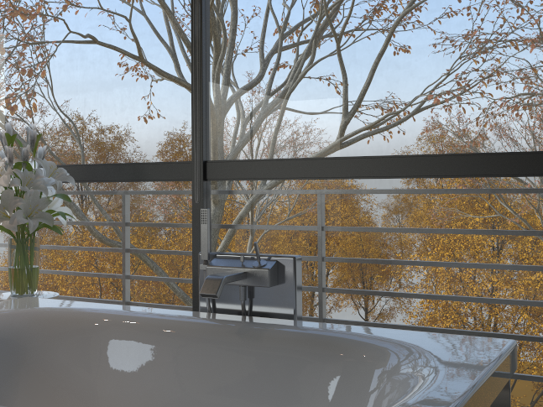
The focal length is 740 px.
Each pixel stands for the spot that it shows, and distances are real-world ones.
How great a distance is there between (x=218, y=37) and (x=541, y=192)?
11075mm

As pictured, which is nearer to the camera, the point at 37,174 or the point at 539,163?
the point at 539,163

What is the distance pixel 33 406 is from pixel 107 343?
1.07ft

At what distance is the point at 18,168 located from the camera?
129 inches

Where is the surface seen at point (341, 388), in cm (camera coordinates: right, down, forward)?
(20, 54, 224)

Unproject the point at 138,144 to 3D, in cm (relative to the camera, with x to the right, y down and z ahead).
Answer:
(-101, -44, 556)

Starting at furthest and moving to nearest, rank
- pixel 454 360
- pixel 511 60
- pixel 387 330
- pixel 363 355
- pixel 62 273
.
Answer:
pixel 62 273, pixel 511 60, pixel 387 330, pixel 363 355, pixel 454 360

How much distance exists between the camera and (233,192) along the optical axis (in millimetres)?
6663

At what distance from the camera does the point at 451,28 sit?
15.3ft

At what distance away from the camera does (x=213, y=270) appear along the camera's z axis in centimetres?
269

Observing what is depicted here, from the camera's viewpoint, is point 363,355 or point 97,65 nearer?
point 363,355

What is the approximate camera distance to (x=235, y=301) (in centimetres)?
273

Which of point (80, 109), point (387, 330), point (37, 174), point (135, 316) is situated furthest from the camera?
point (80, 109)

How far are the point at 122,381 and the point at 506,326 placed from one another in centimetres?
4846

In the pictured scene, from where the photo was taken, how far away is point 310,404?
228cm

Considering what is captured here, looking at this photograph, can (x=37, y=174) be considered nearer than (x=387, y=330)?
No

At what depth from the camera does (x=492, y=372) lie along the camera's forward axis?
1901 mm

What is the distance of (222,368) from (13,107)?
10903 mm

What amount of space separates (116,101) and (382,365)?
405cm

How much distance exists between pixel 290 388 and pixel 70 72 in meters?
4.33

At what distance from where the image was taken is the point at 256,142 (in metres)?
5.05

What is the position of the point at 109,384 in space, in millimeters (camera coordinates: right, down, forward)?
(-567, 632, 2615)

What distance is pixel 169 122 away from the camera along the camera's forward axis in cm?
537
